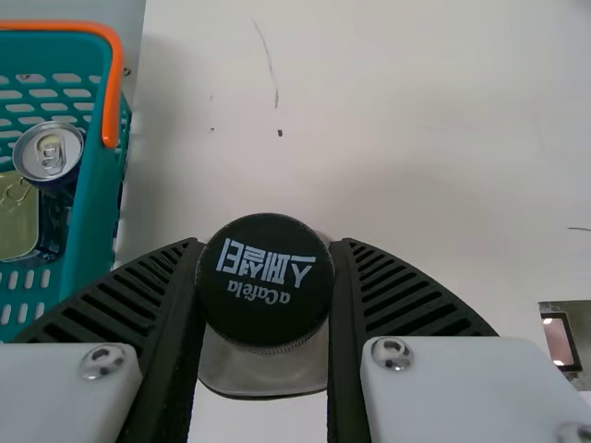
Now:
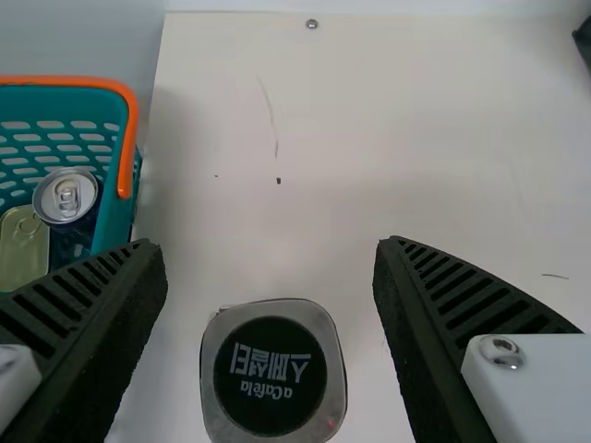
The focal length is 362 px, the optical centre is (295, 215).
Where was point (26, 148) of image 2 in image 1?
[7, 107]
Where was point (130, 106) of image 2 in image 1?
[114, 47]
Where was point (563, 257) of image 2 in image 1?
[590, 209]
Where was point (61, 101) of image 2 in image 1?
[39, 48]
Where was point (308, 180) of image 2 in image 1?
[312, 131]
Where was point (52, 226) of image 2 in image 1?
[37, 186]
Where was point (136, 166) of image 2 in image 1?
[124, 116]
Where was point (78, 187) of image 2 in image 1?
[62, 143]
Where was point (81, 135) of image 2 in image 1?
[65, 90]
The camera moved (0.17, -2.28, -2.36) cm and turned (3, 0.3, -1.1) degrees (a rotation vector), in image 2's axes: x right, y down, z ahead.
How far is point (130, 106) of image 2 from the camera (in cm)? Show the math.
Same point in image 1: (114, 47)
Lens distortion: small
With the camera's turn undone = (114, 47) rotated by (-3, -0.3, 1.1) degrees = (119, 66)
Shift in y = 66 - 106 = -40 px
Pixels from centre = 66 - 215 = -149 px
Depth = (focal length · move down - pixels from centre · move ahead) / shift = (362 · (-2.28) - (-149) · (-2.36)) / (-40) = (-825.36 - 351.64) / (-40) = -1177 / (-40) = 29.4 cm
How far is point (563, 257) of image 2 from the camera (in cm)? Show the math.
Same point in image 1: (590, 209)
Lens distortion: small
With the camera's turn undone = (590, 209) rotated by (-3, -0.3, 1.1) degrees = (587, 234)
Shift in x = 587 - 563 = 24 px
Pixels from centre = 587 - 295 = 292 px
Depth = (focal length · move right - pixels from centre · move ahead) / shift = (362 · 0.17 - 292 · (-2.36)) / 24 = (61.54 - (-689.12)) / 24 = 750.66 / 24 = 31.3 cm
